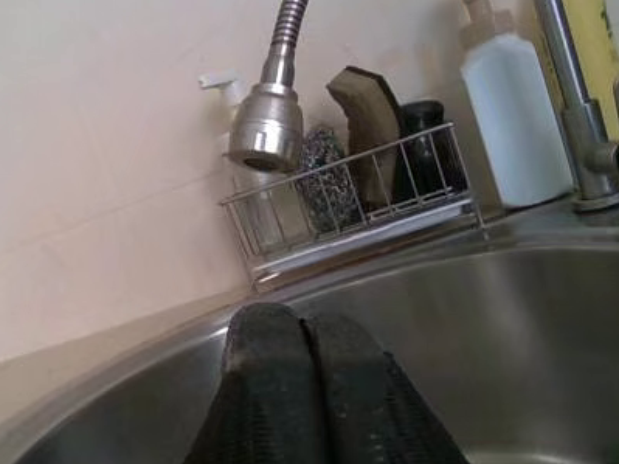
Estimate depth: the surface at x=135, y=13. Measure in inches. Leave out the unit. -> 23.1
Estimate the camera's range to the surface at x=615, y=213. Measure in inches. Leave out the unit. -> 17.2
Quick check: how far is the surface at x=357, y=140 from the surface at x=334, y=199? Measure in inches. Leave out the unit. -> 2.0
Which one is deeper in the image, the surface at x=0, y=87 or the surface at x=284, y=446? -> surface at x=0, y=87
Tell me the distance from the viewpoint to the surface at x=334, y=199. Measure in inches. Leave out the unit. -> 20.8
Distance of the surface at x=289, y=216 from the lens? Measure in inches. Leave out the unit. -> 21.7
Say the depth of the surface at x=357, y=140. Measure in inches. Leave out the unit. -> 20.4
